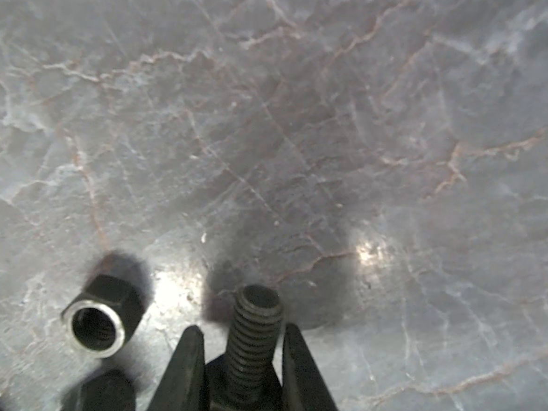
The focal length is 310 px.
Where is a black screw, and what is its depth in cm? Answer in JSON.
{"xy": [256, 322], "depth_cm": 8.1}
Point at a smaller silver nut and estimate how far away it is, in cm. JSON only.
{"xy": [91, 315], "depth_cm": 10.1}
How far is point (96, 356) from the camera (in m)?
0.098
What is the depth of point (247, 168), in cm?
9.2
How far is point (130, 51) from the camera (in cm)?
8.8
